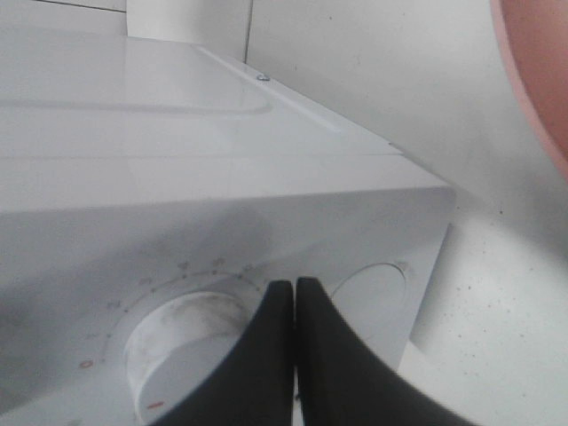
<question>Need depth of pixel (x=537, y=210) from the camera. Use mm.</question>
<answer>About 144 millimetres from the camera.</answer>
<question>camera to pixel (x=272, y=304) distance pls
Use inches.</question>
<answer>Close to 4.0 inches.</answer>
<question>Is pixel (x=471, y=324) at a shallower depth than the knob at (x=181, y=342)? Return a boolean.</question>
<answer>false</answer>
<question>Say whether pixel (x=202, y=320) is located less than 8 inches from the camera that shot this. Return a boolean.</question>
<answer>true</answer>
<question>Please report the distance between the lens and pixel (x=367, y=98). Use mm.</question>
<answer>221 millimetres from the camera.</answer>
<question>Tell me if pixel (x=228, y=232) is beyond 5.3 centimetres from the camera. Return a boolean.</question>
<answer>true</answer>
